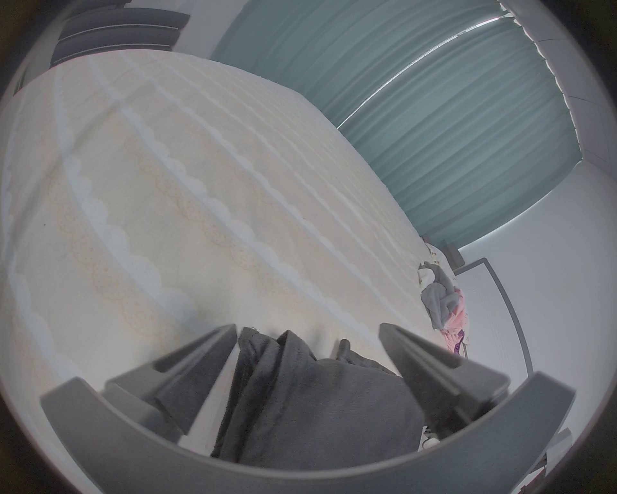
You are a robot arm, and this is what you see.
Looking through the camera, pixel (x=381, y=143) is about 1188 mm away.
Comparing pixel (x=229, y=352) with pixel (x=273, y=182), the object at greater depth is pixel (x=273, y=182).
The z-distance from the camera to pixel (x=215, y=122) is 178 mm.
The range from the camera to pixel (x=398, y=247) is 478 mm.
Pixel (x=427, y=308) lies at roughly 426 mm from the camera.
The photo places pixel (x=367, y=287) at a depth of 239 mm.
The real-world distance between pixel (x=381, y=143) and pixel (x=229, y=352) is approximately 1583 mm.
